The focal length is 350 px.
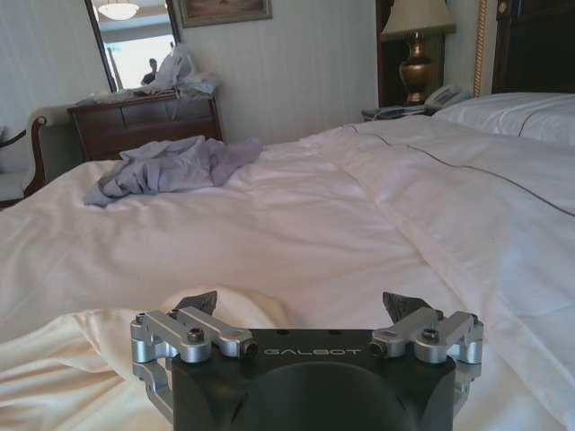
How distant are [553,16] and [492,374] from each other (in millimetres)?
1671

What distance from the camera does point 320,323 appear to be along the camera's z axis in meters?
0.405

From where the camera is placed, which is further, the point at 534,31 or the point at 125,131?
the point at 125,131

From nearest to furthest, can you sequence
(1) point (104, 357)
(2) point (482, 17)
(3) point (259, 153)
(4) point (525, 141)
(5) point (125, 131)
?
(1) point (104, 357), (4) point (525, 141), (3) point (259, 153), (2) point (482, 17), (5) point (125, 131)

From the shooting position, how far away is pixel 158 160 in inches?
40.49

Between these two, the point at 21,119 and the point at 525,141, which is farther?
the point at 21,119

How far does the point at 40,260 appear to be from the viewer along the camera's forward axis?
0.654m

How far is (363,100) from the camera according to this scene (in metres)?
3.344

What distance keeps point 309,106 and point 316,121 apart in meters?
0.159

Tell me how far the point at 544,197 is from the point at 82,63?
3461 millimetres

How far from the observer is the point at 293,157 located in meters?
1.304

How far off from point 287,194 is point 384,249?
0.334 metres

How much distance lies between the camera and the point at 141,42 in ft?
9.658

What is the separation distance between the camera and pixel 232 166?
1.153 m

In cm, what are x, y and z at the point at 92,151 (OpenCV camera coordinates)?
(-152.4, -53.0, 281.3)

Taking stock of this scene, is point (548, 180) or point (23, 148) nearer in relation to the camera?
point (548, 180)

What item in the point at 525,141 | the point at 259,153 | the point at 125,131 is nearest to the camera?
the point at 525,141

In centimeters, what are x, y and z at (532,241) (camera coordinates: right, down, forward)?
(30.1, 3.0, 42.3)

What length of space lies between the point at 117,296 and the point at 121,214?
1.263ft

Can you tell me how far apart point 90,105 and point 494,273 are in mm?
3011

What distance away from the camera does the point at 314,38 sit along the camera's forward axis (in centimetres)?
311.4

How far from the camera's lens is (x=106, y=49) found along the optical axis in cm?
292.1

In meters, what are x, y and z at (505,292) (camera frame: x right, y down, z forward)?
(0.232, 0.079, 0.366)
